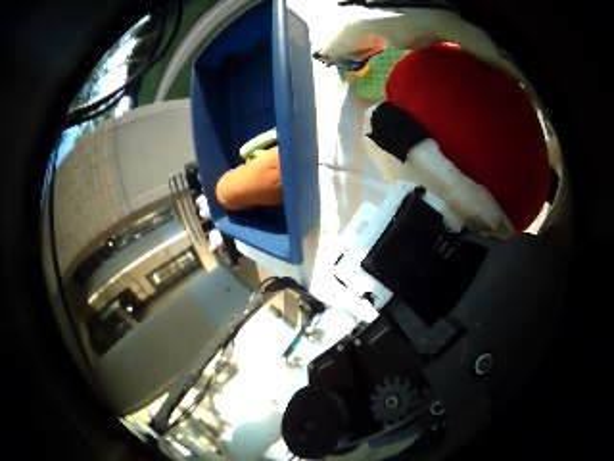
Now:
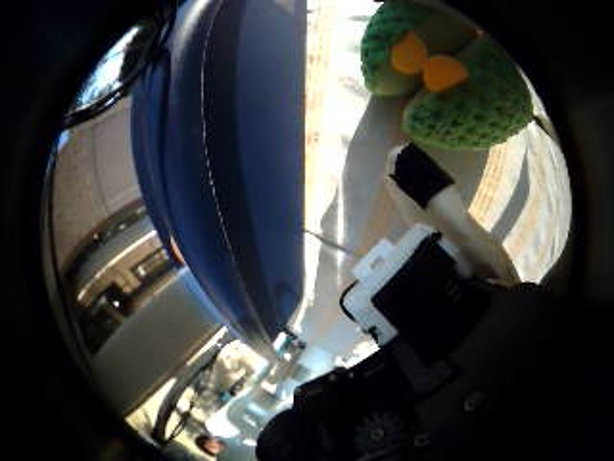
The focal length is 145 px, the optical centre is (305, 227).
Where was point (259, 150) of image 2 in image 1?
[299, 106]
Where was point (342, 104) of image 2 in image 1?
[333, 92]
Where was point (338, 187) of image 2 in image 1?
[336, 131]
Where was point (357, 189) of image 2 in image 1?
[346, 130]
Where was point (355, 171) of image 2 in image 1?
[343, 121]
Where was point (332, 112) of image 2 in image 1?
[329, 96]
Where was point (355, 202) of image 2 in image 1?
[346, 137]
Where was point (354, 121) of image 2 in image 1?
[341, 96]
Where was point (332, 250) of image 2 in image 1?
[338, 173]
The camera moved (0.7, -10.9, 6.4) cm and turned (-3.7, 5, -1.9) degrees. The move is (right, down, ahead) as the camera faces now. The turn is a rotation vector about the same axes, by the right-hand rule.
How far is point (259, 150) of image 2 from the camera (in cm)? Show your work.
Same point in image 1: (299, 106)
Lens distortion: too large to triangulate
Depth by eye ~ 5.8 cm
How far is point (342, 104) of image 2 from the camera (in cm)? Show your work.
Same point in image 1: (333, 92)
Lens distortion: too large to triangulate
Depth by eye ~ 7.4 cm
